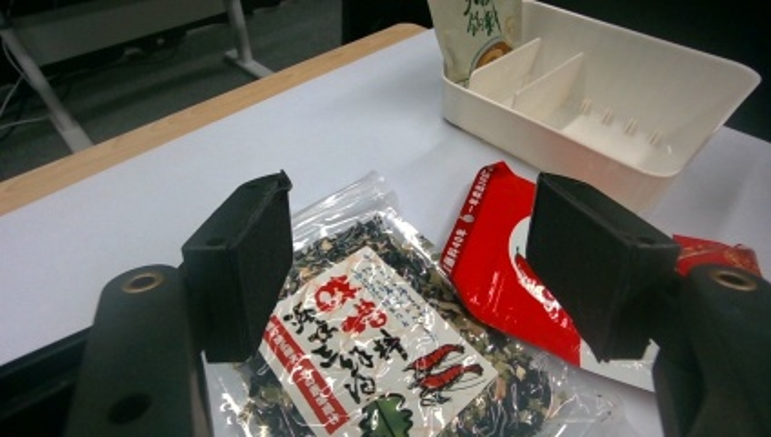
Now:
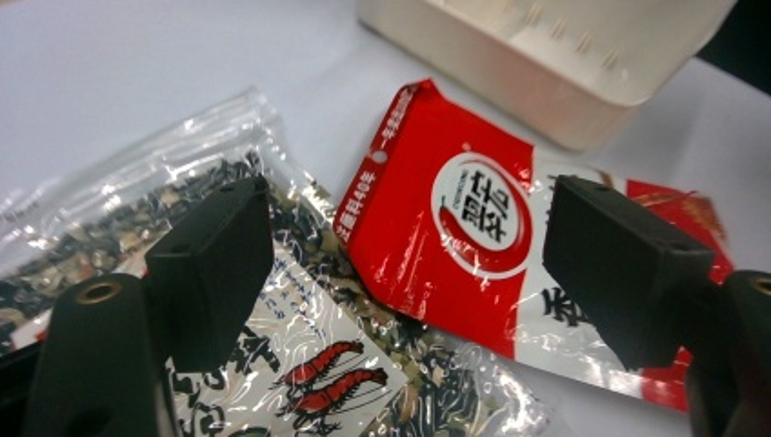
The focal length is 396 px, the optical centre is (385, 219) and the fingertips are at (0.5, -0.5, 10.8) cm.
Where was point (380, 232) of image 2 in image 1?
[473, 269]
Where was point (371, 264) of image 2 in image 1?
[467, 292]
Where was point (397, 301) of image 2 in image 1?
[487, 318]
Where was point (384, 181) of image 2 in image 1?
[473, 235]
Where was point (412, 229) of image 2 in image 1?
[495, 268]
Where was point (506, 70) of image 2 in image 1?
[562, 152]
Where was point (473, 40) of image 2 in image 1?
[533, 131]
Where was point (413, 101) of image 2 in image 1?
[491, 178]
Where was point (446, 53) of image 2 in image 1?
[513, 142]
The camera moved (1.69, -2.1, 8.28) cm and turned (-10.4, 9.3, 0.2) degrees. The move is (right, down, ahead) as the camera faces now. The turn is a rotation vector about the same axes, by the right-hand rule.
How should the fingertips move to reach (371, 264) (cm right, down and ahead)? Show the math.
Same point in image 1: (467, 292)
Lens distortion: small
Corrected for the turn = (467, 292) rotated by (10.4, -9.3, -0.2) degrees = (401, 218)
Parallax in y = 218 - 264 = -46 px
Pixels from centre = 218 - 219 = -1 px
Depth = (focal length · move down - pixels from centre · move ahead) / parallax = (396 · (-2.1) - (-1) · 8.28) / (-46) = (-831.6 - (-8.28)) / (-46) = -823.32 / (-46) = 17.9 cm
Right of the camera = (x - centre x) · depth / focal length = (371 - 385) · 17.9 / 396 = -0.6 cm
Down from the camera = (y - centre y) · depth / focal length = (264 - 219) · 17.9 / 396 = 2.0 cm
Offset = (right, down, depth) - fingertips = (-0.6, 2.0, 17.9) - (0.5, -0.5, 10.8) = (-1.1, 2.5, 7.1) cm
Would closing now pinch that exact spot? no
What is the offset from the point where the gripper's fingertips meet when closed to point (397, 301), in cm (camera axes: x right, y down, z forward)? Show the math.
Same point in image 1: (487, 318)
Lens distortion: small
Corrected for the turn = (487, 318) rotated by (10.4, -9.3, -0.2) degrees = (419, 242)
Parallax in y = 242 - 301 = -59 px
Pixels from centre = 242 - 219 = 23 px
Depth = (focal length · move down - pixels from centre · move ahead) / parallax = (396 · (-2.1) - 23 · 8.28) / (-59) = (-831.6 - 190.44) / (-59) = -1022.04 / (-59) = 17.3 cm
Right of the camera = (x - centre x) · depth / focal length = (397 - 385) · 17.3 / 396 = 0.5 cm
Down from the camera = (y - centre y) · depth / focal length = (301 - 219) · 17.3 / 396 = 3.6 cm
Offset = (right, down, depth) - fingertips = (0.5, 3.6, 17.3) - (0.5, -0.5, 10.8) = (0.0, 4.1, 6.5) cm
Would closing now pinch that exact spot? no
